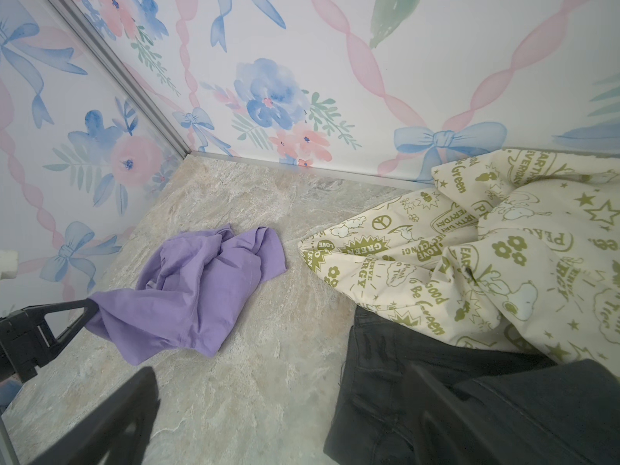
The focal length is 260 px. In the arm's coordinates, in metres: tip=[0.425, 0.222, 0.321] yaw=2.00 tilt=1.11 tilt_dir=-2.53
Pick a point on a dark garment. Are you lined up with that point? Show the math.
Dark garment: pixel (493, 407)
Going straight down, the gripper lands at: (359, 412)
Offset right in the picture ≈ 0.110 m
Offset up in the picture ≈ -0.003 m
Picture right, in the arm's axes = (cos(yaw), sin(yaw)) = (cos(2.00), sin(2.00)) = (-0.416, 0.909)
Picture up, in the arm's axes = (-sin(yaw), cos(yaw)) = (-0.909, -0.416)
Move = offset right × picture right + offset up × picture up = 0.110 × (-0.416, 0.909) + (-0.003) × (-0.909, -0.416) = (-0.043, 0.101) m
New position = tip + move = (0.425, 0.222) + (-0.043, 0.101) = (0.382, 0.323) m
Length of the move = √((-0.043)² + 0.101²) = 0.110 m
Lined up (within 0.02 m)? 0.110 ≥ 0.02, so no
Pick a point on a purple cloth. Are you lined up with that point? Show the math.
Purple cloth: pixel (206, 268)
Going straight down, the gripper lands at: (359, 412)
Offset right in the picture ≈ -0.224 m
Offset up in the picture ≈ 0.201 m
Picture right, in the arm's axes = (cos(yaw), sin(yaw)) = (cos(2.00), sin(2.00)) = (-0.416, 0.909)
Picture up, in the arm's axes = (-sin(yaw), cos(yaw)) = (-0.909, -0.416)
Move = offset right × picture right + offset up × picture up = -0.224 × (-0.416, 0.909) + 0.201 × (-0.909, -0.416) = (-0.090, -0.287) m
New position = tip + move = (0.425, 0.222) + (-0.090, -0.287) = (0.335, -0.065) m
Length of the move = √((-0.090)² + (-0.287)²) = 0.301 m
Lined up (within 0.02 m)? 0.301 ≥ 0.02, so no
